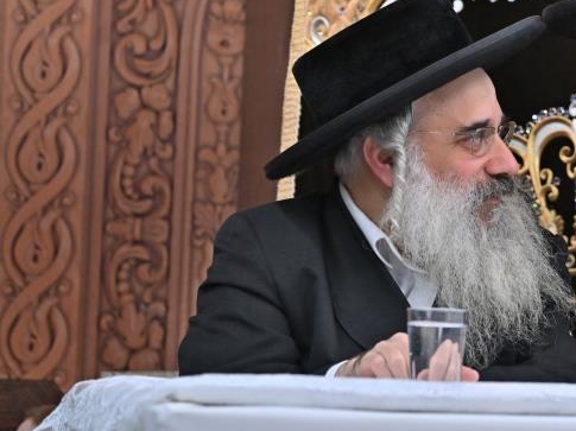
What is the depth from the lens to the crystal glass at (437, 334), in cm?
451.5
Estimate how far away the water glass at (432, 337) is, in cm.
451.5
